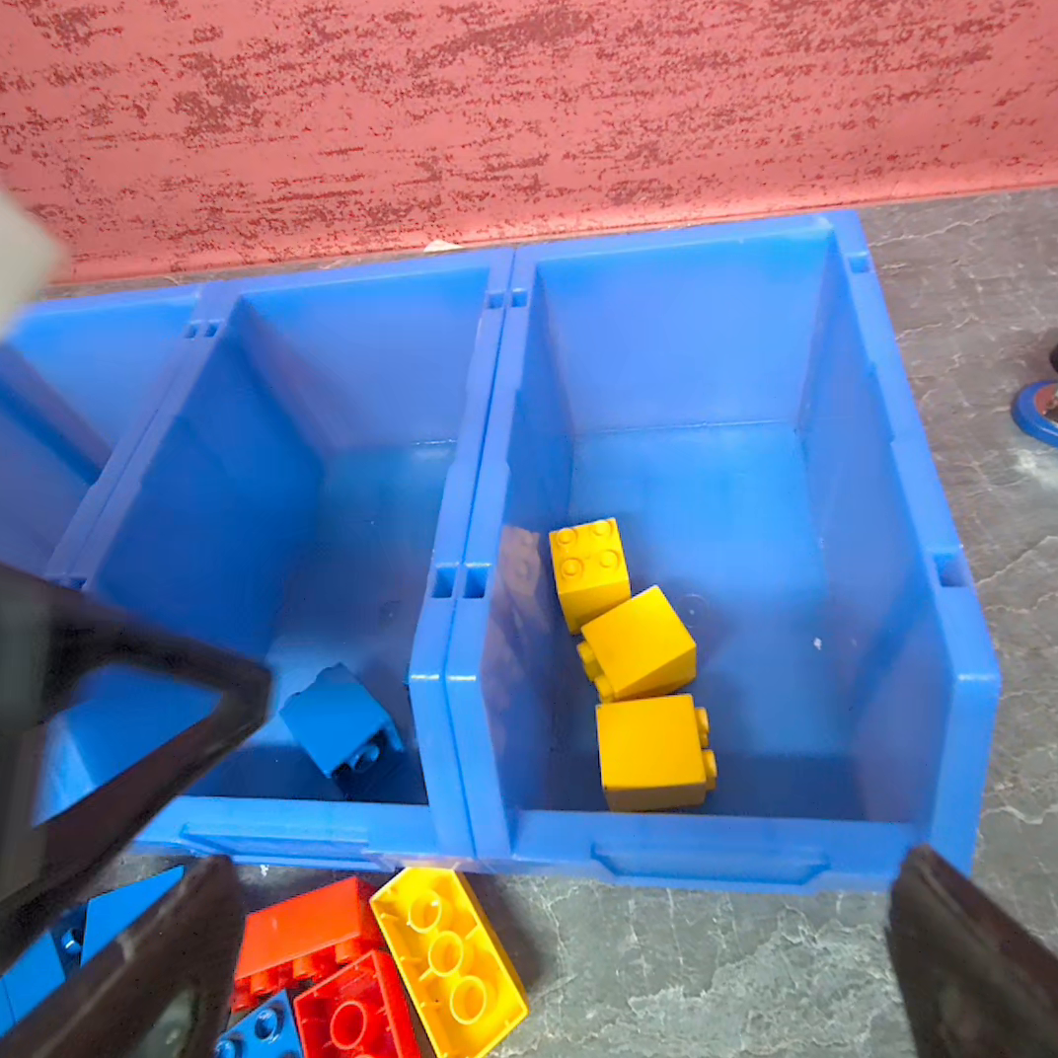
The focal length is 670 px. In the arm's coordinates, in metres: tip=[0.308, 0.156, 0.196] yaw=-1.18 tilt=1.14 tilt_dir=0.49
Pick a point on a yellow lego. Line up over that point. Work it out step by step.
Yellow lego: pixel (446, 949)
Where the gripper would land: (664, 1009)
Gap right in the picture ≈ -0.077 m
Gap up in the picture ≈ 0.016 m
Picture right, in the arm's axes = (cos(yaw), sin(yaw)) = (cos(-1.18), sin(-1.18)) = (0.381, -0.925)
Picture up, in the arm's axes = (-sin(yaw), cos(yaw)) = (0.925, 0.381)
Move = gap right · picture right + gap up · picture up = -0.077 · (0.381, -0.925) + 0.016 · (0.925, 0.381) = (-0.015, 0.077) m
Target = tip + move = (0.308, 0.156) + (-0.015, 0.077) = (0.293, 0.233) m
Length of the move = √((-0.015)² + 0.077²) = 0.078 m
Lined up to begin with (within 0.02 m)? 0.078 ≥ 0.02, so no
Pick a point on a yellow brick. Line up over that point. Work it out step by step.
Yellow brick: pixel (638, 645)
Where the gripper would land: (664, 1009)
Gap right in the picture ≈ 0.002 m
Gap up in the picture ≈ 0.115 m
Picture right, in the arm's axes = (cos(yaw), sin(yaw)) = (cos(-1.18), sin(-1.18)) = (0.381, -0.925)
Picture up, in the arm's axes = (-sin(yaw), cos(yaw)) = (0.925, 0.381)
Move = gap right · picture right + gap up · picture up = 0.002 · (0.381, -0.925) + 0.115 · (0.925, 0.381) = (0.107, 0.042) m
Target = tip + move = (0.308, 0.156) + (0.107, 0.042) = (0.415, 0.198) m
Length of the move = √(0.107² + 0.042²) = 0.115 m
Lined up to begin with (within 0.02 m)? 0.115 ≥ 0.02, so no
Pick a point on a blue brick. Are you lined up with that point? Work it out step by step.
Blue brick: pixel (335, 716)
Where the gripper would land: (664, 1009)
Gap right in the picture ≈ -0.127 m
Gap up in the picture ≈ 0.093 m
Picture right, in the arm's axes = (cos(yaw), sin(yaw)) = (cos(-1.18), sin(-1.18)) = (0.381, -0.925)
Picture up, in the arm's axes = (-sin(yaw), cos(yaw)) = (0.925, 0.381)
Move = gap right · picture right + gap up · picture up = -0.127 · (0.381, -0.925) + 0.093 · (0.925, 0.381) = (0.038, 0.153) m
Target = tip + move = (0.308, 0.156) + (0.038, 0.153) = (0.346, 0.309) m
Length of the move = √(0.038² + 0.153²) = 0.158 m
Lined up (within 0.02 m)? 0.158 ≥ 0.02, so no
